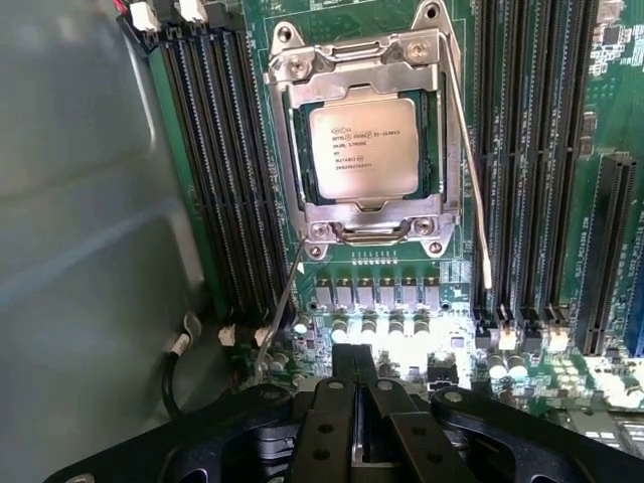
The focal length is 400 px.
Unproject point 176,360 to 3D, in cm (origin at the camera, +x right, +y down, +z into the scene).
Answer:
(-7.0, 5.6, 19.2)

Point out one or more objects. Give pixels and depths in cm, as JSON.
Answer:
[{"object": "cpu", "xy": [363, 147], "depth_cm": 16.2}]

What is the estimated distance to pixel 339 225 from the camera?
0.603ft

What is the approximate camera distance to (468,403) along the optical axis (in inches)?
3.94

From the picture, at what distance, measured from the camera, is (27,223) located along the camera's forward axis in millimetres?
119

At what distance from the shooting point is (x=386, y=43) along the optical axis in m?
0.147

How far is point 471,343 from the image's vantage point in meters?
0.200

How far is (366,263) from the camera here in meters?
0.192

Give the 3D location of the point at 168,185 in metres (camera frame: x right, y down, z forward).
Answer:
(-0.073, -0.029, 0.190)

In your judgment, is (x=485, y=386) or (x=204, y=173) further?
(x=485, y=386)

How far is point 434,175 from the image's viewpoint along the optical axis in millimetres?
167

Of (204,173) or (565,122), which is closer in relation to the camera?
(565,122)

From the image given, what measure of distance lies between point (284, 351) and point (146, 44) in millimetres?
165

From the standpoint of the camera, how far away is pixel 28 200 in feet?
0.392

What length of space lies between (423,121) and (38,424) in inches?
6.68

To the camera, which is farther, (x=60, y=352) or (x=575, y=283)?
(x=575, y=283)

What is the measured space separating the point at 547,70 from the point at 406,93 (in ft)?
0.168

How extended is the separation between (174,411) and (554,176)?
0.194m
